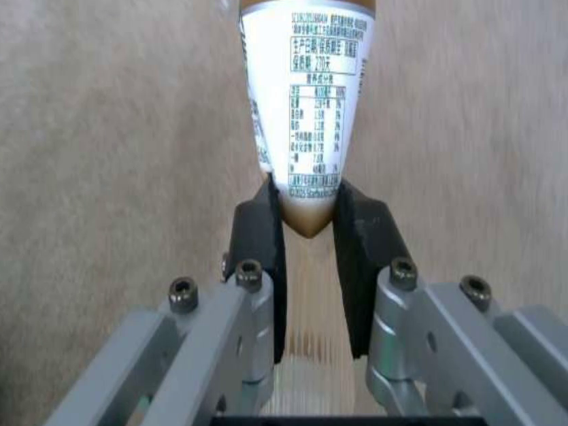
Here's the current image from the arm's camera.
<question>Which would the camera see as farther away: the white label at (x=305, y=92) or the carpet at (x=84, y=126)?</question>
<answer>the carpet</answer>
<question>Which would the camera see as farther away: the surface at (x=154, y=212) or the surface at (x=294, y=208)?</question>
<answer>the surface at (x=154, y=212)</answer>
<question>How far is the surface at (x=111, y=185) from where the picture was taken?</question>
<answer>41.7cm</answer>
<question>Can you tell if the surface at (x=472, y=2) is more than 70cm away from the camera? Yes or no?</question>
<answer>no</answer>
